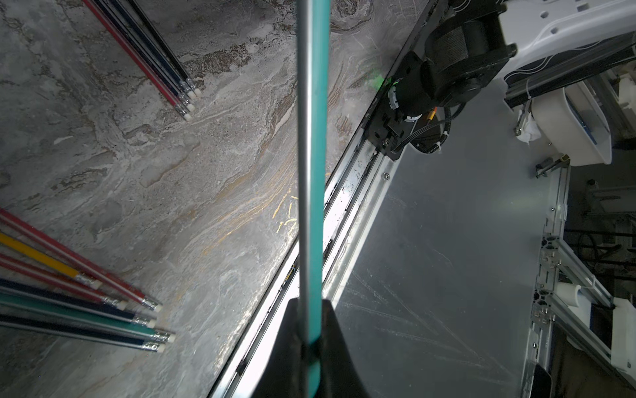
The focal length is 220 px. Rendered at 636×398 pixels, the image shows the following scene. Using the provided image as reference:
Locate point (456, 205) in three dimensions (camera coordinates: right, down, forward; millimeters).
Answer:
(260, 29, 400)

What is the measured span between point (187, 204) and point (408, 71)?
0.403m

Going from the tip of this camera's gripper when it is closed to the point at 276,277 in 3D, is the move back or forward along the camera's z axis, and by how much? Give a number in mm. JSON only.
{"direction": "forward", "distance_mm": 167}

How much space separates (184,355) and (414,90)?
412 mm

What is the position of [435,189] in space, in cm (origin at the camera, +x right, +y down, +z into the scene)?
(21.2, 0.2, 38.4)

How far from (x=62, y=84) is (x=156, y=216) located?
14.2 centimetres

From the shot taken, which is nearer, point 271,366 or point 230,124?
point 271,366

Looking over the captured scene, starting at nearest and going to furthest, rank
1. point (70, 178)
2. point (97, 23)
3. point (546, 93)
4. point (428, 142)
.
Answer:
point (70, 178)
point (97, 23)
point (428, 142)
point (546, 93)

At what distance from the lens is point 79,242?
199 millimetres

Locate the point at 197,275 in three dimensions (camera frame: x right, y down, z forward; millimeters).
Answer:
(-119, 84, 231)

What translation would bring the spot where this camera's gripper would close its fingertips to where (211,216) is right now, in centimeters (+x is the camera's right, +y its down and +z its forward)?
(-11.1, -2.2, 14.8)

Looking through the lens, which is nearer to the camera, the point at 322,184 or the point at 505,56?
the point at 322,184

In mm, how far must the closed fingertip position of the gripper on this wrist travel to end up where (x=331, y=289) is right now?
202

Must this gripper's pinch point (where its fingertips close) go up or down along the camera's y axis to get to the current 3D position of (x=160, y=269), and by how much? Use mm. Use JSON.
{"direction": "down", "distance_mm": 24}

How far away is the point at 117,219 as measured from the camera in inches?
8.32

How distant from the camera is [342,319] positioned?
0.284m

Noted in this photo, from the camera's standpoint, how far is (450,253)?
0.377 m

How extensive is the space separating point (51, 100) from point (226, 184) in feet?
0.545

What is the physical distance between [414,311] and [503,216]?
0.292m

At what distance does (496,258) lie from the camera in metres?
0.425

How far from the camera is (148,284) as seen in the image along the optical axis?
214 mm

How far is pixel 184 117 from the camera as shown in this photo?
0.243 meters

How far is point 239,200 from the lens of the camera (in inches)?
10.15

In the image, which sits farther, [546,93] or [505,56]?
[546,93]

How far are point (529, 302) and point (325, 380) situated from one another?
0.605m

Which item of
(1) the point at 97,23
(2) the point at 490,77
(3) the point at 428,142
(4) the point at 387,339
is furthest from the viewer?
(3) the point at 428,142

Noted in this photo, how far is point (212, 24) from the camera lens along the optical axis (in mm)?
272
